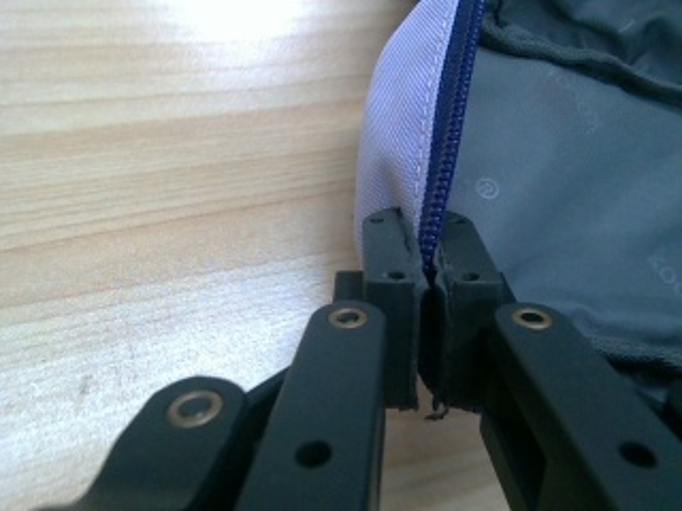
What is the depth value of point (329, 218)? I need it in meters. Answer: Roughly 0.145m.
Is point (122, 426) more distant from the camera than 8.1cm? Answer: Yep.
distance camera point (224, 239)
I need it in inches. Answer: Roughly 5.3in.
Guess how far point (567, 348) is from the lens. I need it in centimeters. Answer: Roughly 6.3cm.
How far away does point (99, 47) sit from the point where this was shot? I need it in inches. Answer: Roughly 6.1in.
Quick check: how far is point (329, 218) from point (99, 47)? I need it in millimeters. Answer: Roughly 92mm.
